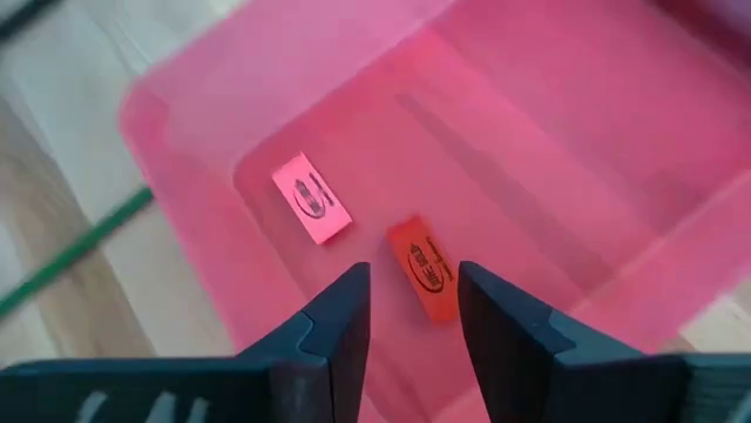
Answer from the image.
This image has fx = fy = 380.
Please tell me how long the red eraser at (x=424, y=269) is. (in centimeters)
5.0 cm
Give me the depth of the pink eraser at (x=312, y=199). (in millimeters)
193 mm
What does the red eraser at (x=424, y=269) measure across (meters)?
0.019 m
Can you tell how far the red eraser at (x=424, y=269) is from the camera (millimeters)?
176 mm
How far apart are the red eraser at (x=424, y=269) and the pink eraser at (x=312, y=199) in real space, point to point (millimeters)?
66 mm
